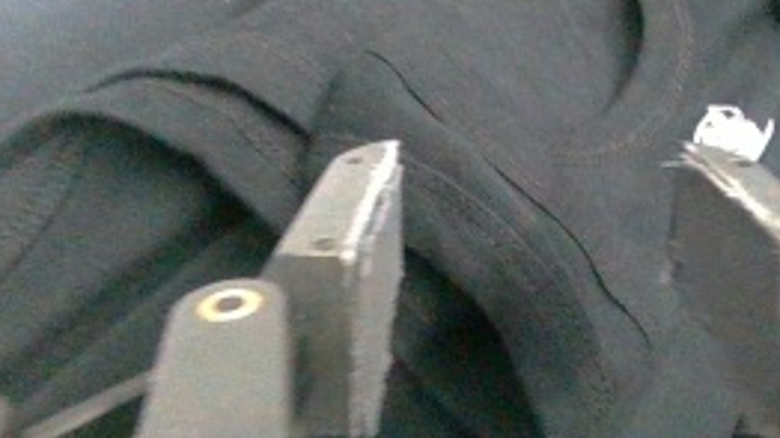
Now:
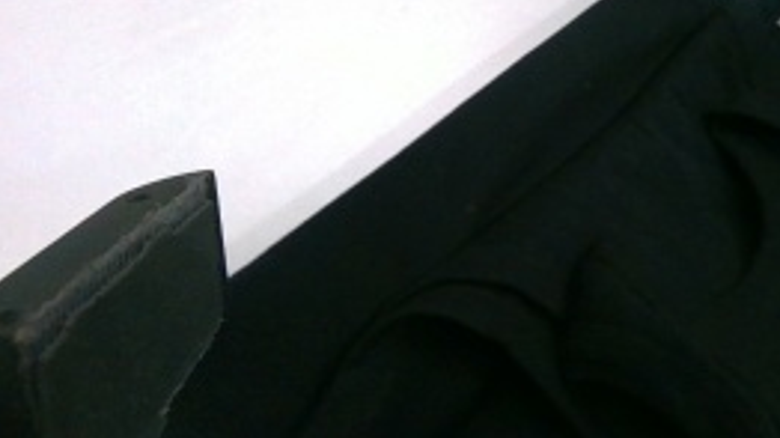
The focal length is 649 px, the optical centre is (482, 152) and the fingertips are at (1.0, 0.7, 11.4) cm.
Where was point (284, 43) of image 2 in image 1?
out of view
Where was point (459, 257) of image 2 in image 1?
[174, 46]
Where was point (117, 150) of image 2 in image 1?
out of view
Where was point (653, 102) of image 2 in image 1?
out of view
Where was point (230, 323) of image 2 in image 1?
out of view
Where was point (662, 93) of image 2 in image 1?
out of view
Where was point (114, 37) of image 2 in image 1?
out of view
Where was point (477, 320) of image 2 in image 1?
[166, 122]
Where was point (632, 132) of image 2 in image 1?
out of view
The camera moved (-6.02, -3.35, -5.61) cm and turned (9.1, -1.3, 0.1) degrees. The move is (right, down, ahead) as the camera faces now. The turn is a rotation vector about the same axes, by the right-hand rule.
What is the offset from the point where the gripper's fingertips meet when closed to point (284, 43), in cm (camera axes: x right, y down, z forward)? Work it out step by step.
In image 1: out of view, so can't triangulate
Depth by eye ≈ 27.4 cm
Right of the camera = (x - centre x) * depth / focal length = (284 - 482) * 27.4 / 649 = -8.4 cm
Down from the camera = (y - centre y) * depth / focal length = (43 - 152) * 27.4 / 649 = -4.6 cm
From the fingertips = (right, down, depth) - fingertips = (-8.4, -4.6, 27.4) - (1.0, 0.7, 11.4) = (-9.4, -5.3, 16.0) cm
If I closed now, would that point be between the fingertips? no
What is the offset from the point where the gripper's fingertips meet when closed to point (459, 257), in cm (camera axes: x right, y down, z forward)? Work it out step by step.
In image 1: (174, 46)
Lens distortion: small
With the camera's turn undone = (174, 46) rotated by (-9.1, 1.3, -0.1) degrees = (196, 151)
Disparity in x = 196 - 459 = -263 px
Pixels from centre = 196 - 482 = -286 px
Depth = (focal length * move right - pixels from centre * move ahead) / disparity = (649 * (-6.02) - (-286) * (-5.61)) / (-263) = (-3906.98 - 1604.46) / (-263) = -5511.44 / (-263) = 21.0 cm
Right of the camera = (x - centre x) * depth / focal length = (459 - 482) * 21.0 / 649 = -0.7 cm
Down from the camera = (y - centre y) * depth / focal length = (257 - 152) * 21.0 / 649 = 3.4 cm
From the fingertips = (right, down, depth) - fingertips = (-0.7, 3.4, 21.0) - (1.0, 0.7, 11.4) = (-1.7, 2.7, 9.6) cm
If I closed now, would that point be between the fingertips? no
